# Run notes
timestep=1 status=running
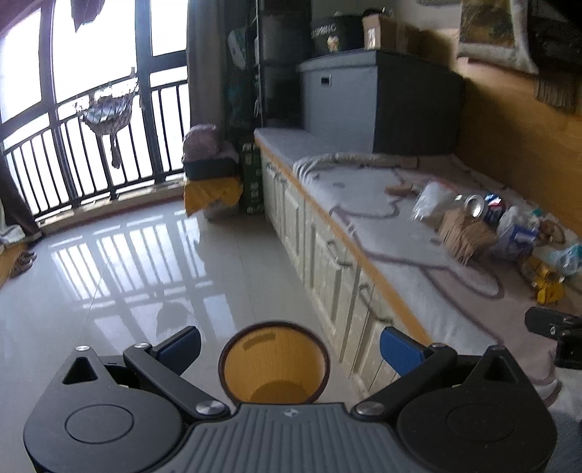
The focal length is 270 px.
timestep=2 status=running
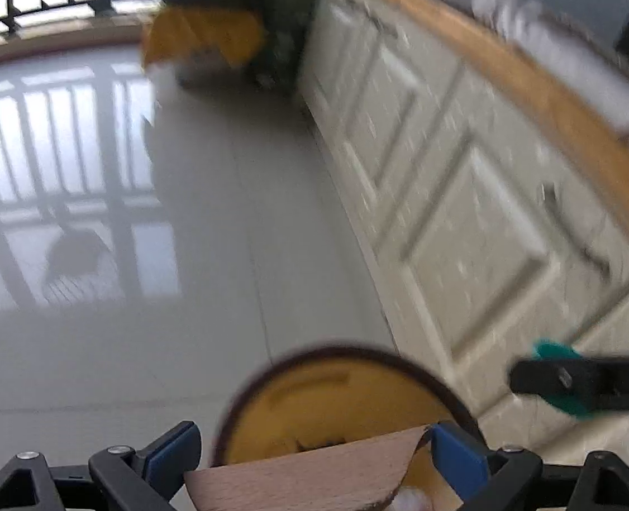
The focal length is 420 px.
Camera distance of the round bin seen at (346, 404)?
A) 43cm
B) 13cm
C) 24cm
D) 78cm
A)
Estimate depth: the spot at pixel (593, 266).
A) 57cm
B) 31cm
B)
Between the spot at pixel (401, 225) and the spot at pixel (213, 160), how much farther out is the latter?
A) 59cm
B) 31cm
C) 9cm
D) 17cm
B)
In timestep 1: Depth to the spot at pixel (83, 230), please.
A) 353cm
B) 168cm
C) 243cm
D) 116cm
B)
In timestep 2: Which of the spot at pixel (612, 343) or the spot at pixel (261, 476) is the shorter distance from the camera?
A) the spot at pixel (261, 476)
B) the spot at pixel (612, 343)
A)
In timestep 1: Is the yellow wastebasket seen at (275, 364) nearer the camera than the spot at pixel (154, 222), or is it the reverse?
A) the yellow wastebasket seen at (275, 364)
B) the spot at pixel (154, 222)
A)
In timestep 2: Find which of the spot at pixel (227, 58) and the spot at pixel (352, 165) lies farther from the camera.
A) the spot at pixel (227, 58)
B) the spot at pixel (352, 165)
A)
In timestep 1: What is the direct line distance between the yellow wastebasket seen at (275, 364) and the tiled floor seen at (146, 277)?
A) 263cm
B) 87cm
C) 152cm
B)
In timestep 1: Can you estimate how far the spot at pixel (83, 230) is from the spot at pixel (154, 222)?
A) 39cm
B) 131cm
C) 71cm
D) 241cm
C)
